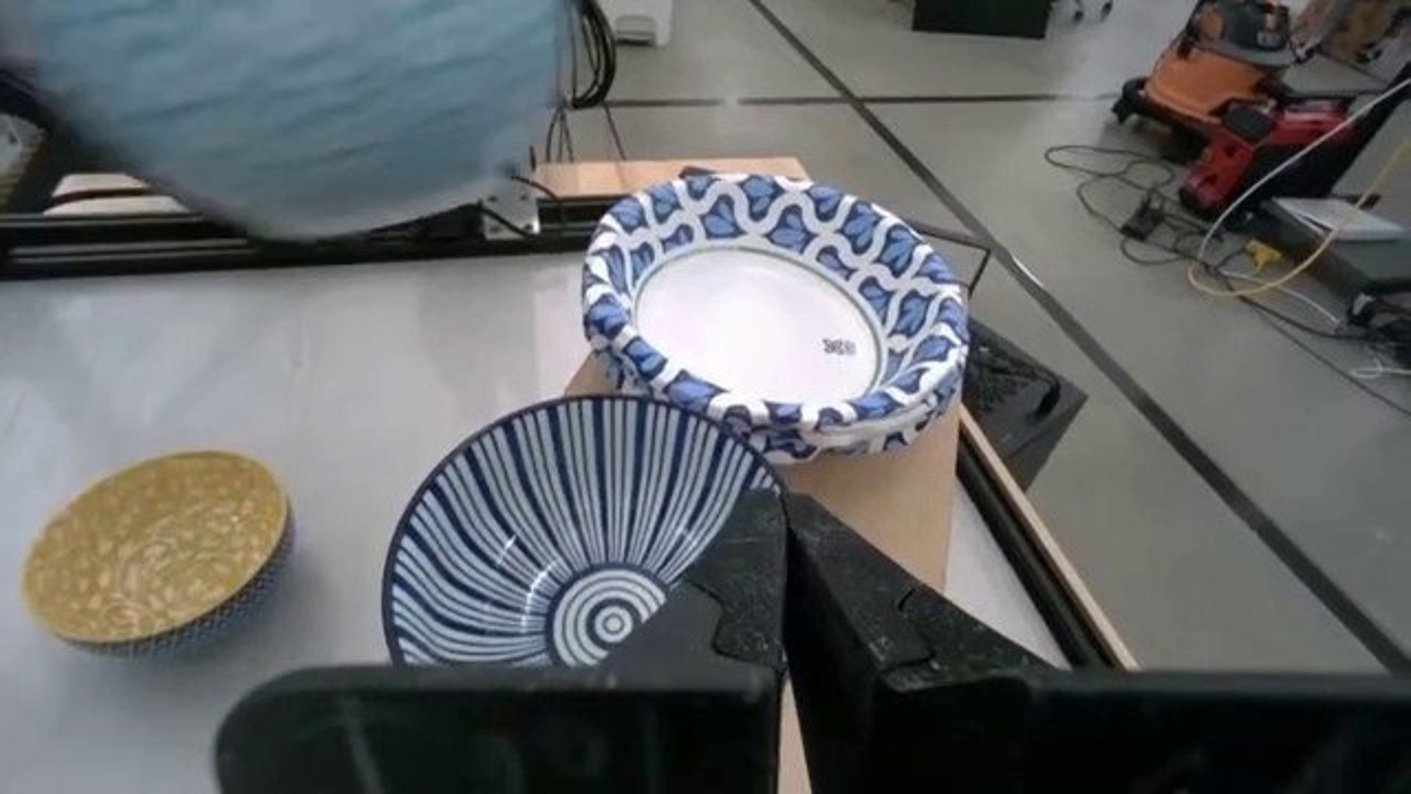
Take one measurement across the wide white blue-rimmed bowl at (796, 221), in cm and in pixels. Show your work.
True size ≈ 18.5 cm
Edges: (600, 227), (957, 395)
Size in the image = √((957 - 600)² + (395 - 227)²) = 395 px
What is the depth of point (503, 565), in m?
0.234
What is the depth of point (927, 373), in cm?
30.9
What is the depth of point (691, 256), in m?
0.397
